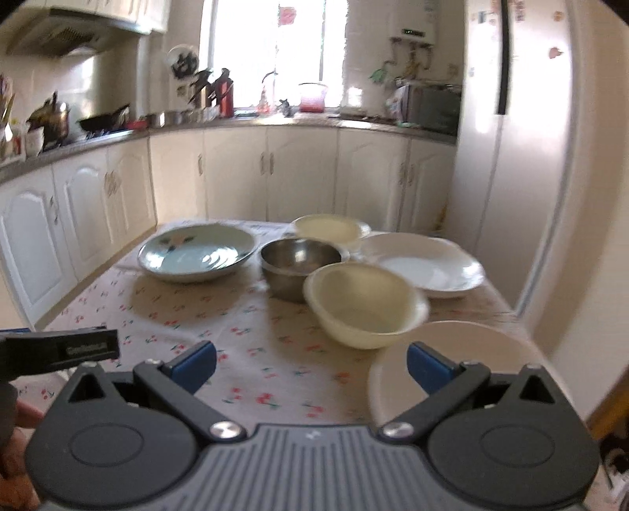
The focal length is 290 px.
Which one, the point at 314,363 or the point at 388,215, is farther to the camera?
the point at 388,215

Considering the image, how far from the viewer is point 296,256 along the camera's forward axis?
332 mm

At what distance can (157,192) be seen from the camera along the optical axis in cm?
151.0

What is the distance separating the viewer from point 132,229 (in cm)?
137.9

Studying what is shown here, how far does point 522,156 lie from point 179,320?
2.650ft

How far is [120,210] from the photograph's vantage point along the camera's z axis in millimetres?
1245

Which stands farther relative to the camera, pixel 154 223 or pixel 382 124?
pixel 154 223

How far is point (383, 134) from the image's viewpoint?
1.286 metres

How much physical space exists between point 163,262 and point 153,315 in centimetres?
11.6

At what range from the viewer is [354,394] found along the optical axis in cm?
18.5

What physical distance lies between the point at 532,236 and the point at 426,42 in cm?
164.0

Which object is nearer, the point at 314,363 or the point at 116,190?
the point at 314,363

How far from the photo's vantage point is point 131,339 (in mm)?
211

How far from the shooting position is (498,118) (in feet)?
2.134

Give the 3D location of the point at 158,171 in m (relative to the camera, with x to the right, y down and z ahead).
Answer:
(-0.918, -0.603, 1.445)

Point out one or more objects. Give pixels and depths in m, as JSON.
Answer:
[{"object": "cherry-print tablecloth", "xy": [243, 326], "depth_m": 0.246}, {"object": "plain white plate", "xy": [463, 350], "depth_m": 0.217}, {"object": "fridge", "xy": [523, 157], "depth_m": 0.553}, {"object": "cream bowl", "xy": [365, 306], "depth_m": 0.277}, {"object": "steel bowl", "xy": [298, 263], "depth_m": 0.332}, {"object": "pale green floral plate", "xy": [197, 251], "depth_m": 0.372}]

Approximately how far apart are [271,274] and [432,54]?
6.729 ft

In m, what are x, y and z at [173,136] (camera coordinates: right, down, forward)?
(-0.788, -0.769, 1.346)
